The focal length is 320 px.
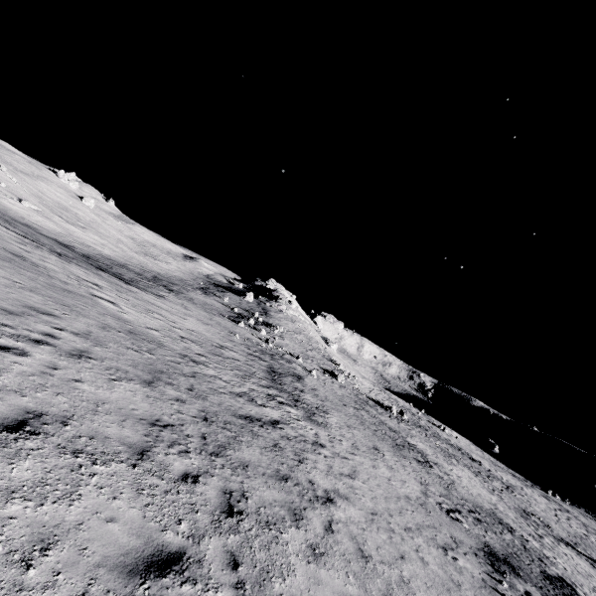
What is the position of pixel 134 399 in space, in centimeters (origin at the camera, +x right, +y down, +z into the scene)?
(-439, 275, 856)

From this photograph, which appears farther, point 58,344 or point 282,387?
point 282,387

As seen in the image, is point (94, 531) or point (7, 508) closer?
point (7, 508)

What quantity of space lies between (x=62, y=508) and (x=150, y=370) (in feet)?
25.0

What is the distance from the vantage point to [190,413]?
10.1 meters

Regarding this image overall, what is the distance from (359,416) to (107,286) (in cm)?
2588

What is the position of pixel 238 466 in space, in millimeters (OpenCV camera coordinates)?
(-1611, 4601, 8685)

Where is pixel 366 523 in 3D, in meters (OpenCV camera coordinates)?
(2.15, 7.18, 10.12)

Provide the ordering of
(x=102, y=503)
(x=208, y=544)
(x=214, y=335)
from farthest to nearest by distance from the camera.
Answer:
(x=214, y=335) → (x=208, y=544) → (x=102, y=503)

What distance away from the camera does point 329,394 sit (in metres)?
36.3

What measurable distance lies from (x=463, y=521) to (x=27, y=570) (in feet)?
67.7

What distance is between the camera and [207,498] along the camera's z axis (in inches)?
257

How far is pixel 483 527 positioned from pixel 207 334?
77.4ft

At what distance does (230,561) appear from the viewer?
5292 millimetres

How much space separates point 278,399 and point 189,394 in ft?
29.6

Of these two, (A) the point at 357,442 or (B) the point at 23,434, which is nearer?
(B) the point at 23,434

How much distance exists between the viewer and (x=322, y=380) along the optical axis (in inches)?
1812

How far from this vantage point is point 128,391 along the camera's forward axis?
28.8 ft

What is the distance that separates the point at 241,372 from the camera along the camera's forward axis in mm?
21218

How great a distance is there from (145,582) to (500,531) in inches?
941

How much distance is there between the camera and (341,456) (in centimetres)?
1596

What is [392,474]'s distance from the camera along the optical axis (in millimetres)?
18479

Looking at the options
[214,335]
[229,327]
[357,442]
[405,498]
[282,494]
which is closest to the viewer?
[282,494]
